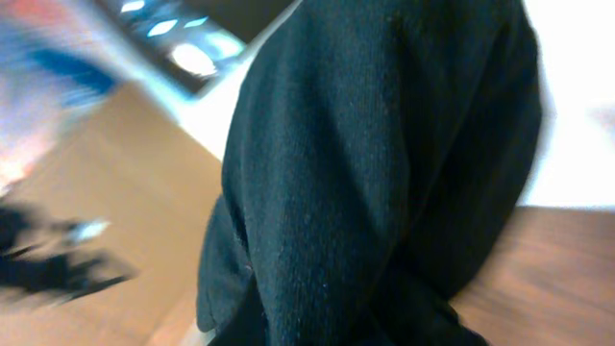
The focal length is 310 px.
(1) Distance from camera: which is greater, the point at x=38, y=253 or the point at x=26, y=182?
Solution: the point at x=26, y=182
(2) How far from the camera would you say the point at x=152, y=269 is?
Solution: 98.2 cm
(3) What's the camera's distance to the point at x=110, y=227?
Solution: 92.6 cm
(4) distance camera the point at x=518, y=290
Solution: 36.9 cm
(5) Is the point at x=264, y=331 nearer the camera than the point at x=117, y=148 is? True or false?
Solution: true
